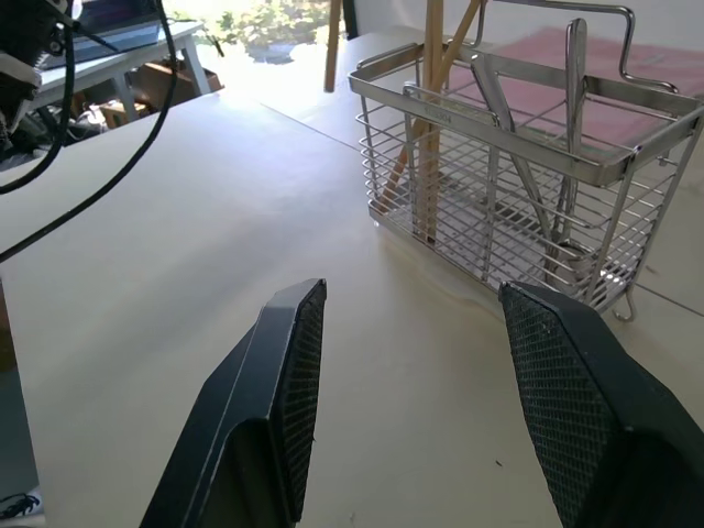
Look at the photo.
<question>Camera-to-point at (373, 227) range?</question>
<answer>It's 15.7 in away.</answer>
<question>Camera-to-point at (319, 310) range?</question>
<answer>It's 3.6 in away.</answer>
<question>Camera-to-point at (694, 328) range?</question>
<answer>It's 10.5 in away.</answer>
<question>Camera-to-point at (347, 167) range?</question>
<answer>It's 19.2 in away.</answer>
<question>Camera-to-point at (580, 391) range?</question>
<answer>It's 2.5 in away.</answer>
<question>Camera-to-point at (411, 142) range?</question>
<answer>It's 12.6 in away.</answer>
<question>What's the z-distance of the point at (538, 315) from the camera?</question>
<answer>Maybe 3.2 in.</answer>
